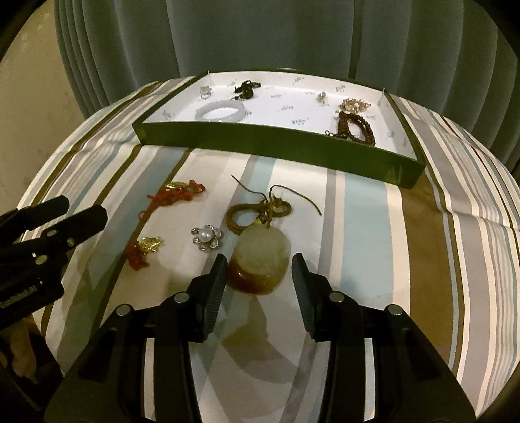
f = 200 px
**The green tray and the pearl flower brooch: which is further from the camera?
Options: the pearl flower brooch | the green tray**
the green tray

